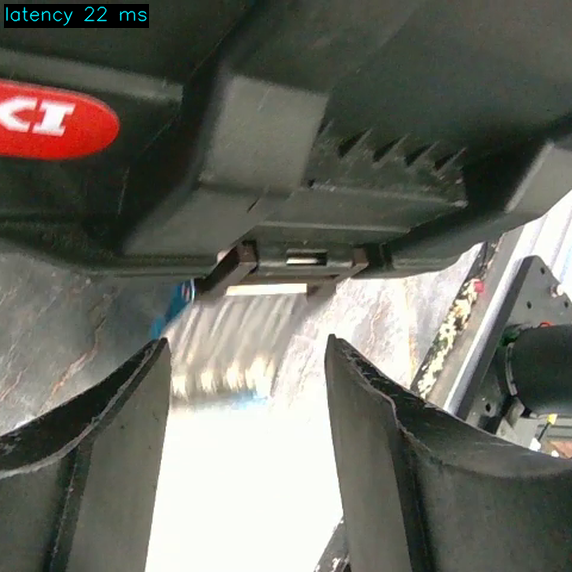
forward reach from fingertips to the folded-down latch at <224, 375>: 5.2 centimeters
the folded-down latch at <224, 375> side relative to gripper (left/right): Left
